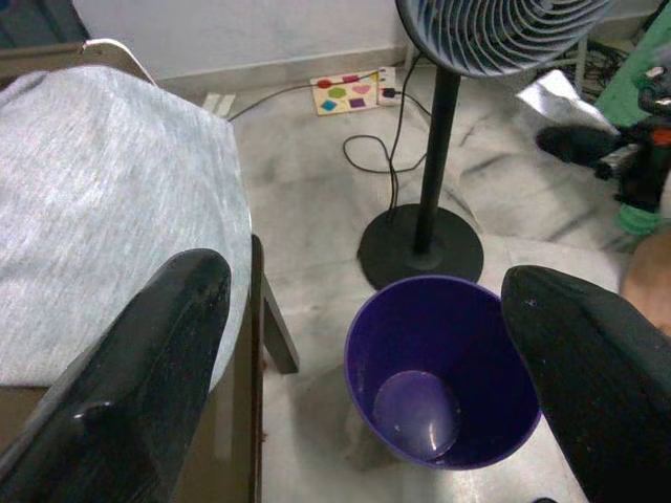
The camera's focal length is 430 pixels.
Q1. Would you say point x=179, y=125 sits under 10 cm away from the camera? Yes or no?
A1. no

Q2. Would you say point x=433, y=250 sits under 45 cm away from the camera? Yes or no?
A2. no

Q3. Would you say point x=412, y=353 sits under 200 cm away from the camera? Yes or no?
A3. yes

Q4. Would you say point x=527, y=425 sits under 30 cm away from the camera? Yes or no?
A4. no

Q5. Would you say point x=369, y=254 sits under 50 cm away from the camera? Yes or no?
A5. no

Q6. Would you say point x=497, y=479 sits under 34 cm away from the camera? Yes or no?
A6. no

